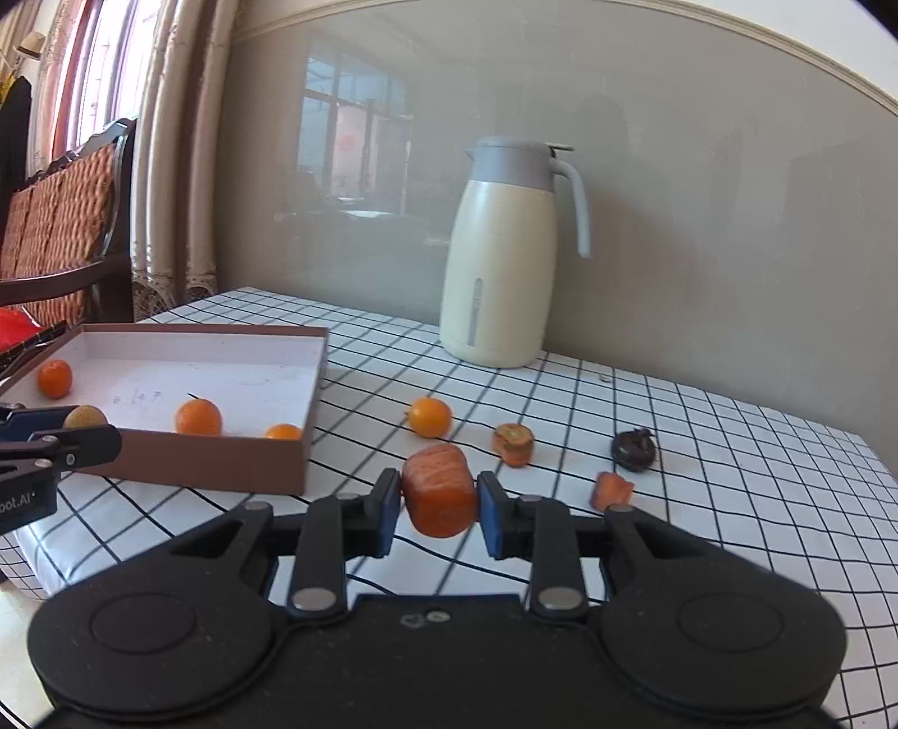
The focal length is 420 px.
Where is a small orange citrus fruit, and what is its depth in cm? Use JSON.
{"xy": [428, 416], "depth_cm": 34.4}
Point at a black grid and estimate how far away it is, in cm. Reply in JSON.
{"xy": [724, 461], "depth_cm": 35.5}
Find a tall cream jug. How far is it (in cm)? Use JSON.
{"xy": [500, 269], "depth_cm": 45.7}
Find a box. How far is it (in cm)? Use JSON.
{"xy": [138, 373], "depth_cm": 38.3}
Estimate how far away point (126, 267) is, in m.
0.707
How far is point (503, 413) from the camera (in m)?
0.412
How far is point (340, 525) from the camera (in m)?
0.084
